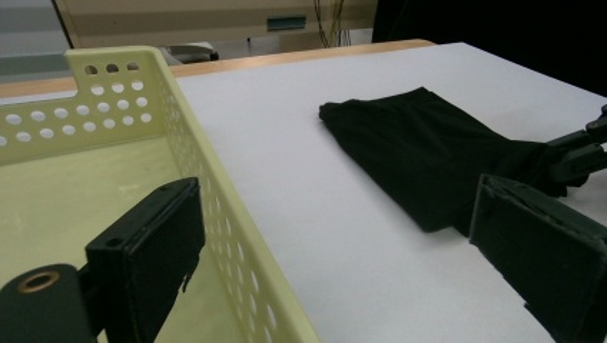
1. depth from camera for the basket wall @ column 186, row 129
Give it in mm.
183
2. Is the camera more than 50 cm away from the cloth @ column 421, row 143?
no
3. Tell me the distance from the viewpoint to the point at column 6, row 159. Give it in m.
0.250
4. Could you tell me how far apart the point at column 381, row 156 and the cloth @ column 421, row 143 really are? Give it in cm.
5.3
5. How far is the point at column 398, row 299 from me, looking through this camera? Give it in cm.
19.2
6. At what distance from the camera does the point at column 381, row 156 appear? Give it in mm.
286
